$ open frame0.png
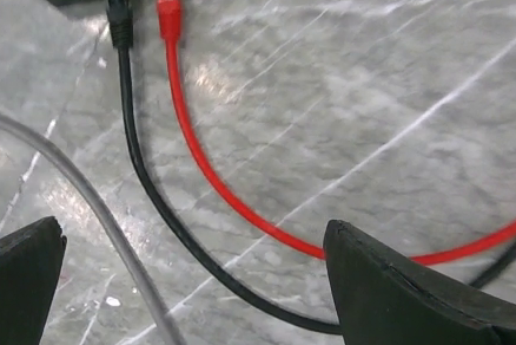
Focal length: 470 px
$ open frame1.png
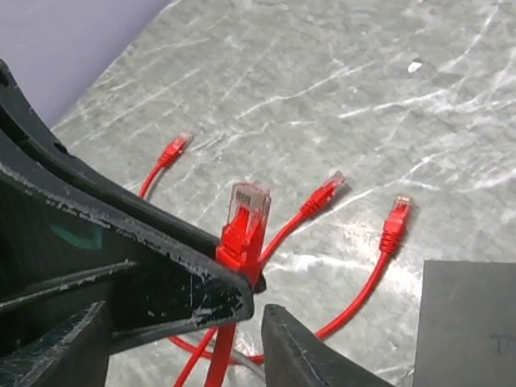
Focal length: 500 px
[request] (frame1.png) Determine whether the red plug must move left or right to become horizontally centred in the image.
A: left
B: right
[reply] A
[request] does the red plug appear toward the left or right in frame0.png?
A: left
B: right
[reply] A
